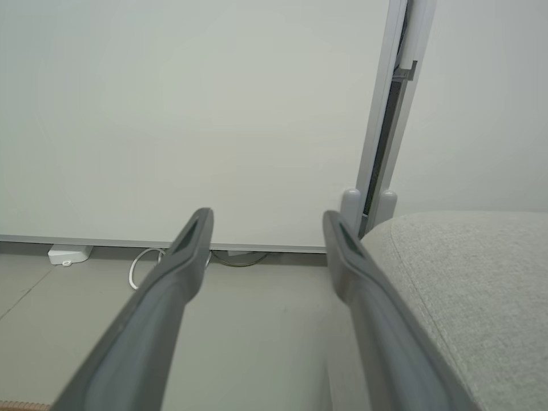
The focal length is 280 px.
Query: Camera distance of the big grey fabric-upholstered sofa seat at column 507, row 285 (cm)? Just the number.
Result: 21.5
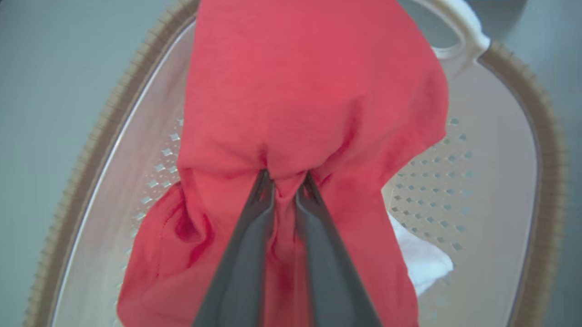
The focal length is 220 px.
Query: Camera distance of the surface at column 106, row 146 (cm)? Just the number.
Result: 13.0
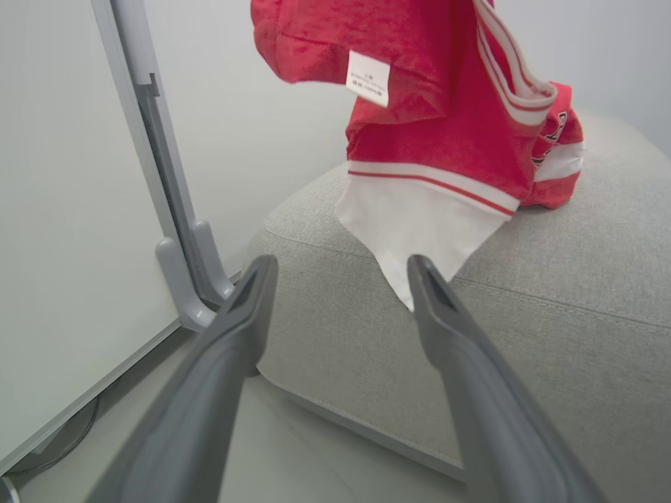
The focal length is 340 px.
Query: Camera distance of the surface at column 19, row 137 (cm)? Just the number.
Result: 41.3
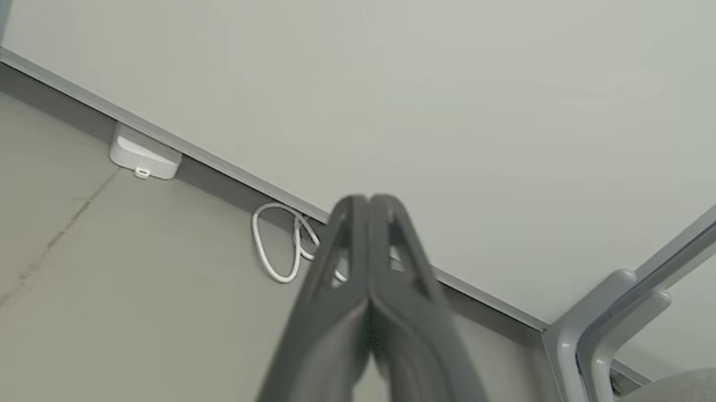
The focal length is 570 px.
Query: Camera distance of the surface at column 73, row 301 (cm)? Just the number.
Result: 64.0
